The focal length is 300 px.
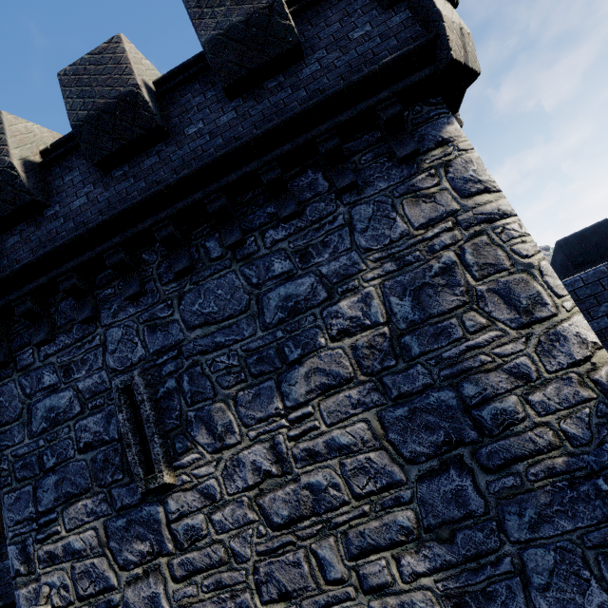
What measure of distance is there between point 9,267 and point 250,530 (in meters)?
6.06

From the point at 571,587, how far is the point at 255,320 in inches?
199

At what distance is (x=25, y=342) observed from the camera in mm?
5723

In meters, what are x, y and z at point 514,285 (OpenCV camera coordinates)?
(2.84, -0.25, 4.10)

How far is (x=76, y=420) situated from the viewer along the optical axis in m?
5.23

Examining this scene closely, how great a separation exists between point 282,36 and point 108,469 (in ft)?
23.9

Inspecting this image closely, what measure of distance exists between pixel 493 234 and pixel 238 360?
415cm

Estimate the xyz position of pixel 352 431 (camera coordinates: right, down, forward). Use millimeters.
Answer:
(685, 1788, 4254)

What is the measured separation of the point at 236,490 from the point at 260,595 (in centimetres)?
136

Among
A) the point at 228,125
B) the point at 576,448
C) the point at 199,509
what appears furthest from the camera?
the point at 228,125

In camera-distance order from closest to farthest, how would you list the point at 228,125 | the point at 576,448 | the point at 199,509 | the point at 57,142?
the point at 576,448, the point at 199,509, the point at 228,125, the point at 57,142

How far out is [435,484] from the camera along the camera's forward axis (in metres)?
3.94

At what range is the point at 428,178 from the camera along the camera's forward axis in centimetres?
457

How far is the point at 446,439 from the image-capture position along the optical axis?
13.1 feet

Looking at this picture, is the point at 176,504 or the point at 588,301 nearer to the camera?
the point at 176,504

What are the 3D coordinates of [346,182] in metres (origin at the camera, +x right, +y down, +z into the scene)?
(0.64, -1.85, 4.63)

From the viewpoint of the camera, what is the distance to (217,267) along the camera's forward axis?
16.7 ft

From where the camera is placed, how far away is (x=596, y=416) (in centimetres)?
369

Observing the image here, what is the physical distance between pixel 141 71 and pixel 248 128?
2.16 metres

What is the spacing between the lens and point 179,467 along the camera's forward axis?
471 centimetres

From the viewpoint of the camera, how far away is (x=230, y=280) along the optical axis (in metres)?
5.01

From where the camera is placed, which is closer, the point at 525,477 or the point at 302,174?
the point at 525,477

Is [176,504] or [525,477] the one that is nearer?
[525,477]
